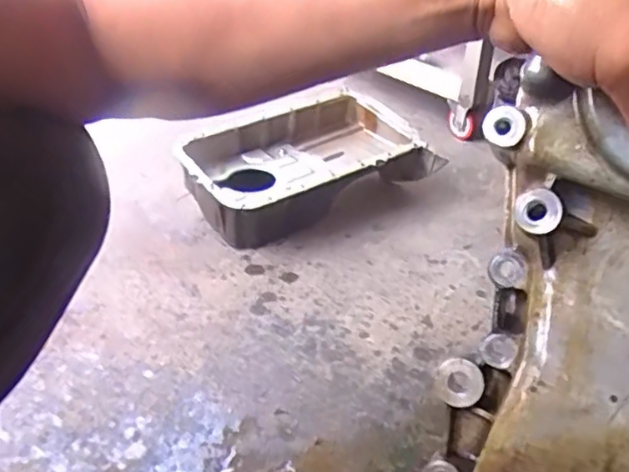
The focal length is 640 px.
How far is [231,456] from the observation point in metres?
0.69

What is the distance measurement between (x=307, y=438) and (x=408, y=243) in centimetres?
45.4

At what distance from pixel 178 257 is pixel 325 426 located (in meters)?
0.42

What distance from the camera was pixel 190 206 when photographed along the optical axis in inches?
45.68

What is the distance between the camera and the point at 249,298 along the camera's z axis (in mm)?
945

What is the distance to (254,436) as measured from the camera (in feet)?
2.35

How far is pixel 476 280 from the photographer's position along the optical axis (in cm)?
98.8

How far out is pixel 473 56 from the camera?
1376mm

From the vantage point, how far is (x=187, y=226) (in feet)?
3.66

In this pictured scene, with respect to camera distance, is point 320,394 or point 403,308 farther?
point 403,308

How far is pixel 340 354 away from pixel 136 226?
469 millimetres

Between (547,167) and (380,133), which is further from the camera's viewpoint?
(380,133)

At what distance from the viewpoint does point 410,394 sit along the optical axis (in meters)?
0.78

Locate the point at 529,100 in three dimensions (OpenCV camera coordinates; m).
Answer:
(0.095, -0.060, 0.282)

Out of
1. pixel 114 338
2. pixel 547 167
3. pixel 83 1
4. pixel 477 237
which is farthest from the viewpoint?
pixel 477 237

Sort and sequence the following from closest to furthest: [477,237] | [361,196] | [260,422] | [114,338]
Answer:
[260,422]
[114,338]
[477,237]
[361,196]

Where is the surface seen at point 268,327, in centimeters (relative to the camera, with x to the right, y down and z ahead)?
(-6.4, 12.7, 88.5)

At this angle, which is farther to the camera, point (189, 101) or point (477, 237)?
point (477, 237)

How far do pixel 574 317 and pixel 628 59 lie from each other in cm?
12.0

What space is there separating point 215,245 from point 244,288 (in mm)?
132

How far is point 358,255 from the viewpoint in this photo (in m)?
1.05

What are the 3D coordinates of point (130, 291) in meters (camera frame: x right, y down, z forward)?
(-0.274, 0.082, 0.948)

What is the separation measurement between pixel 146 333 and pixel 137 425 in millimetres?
166
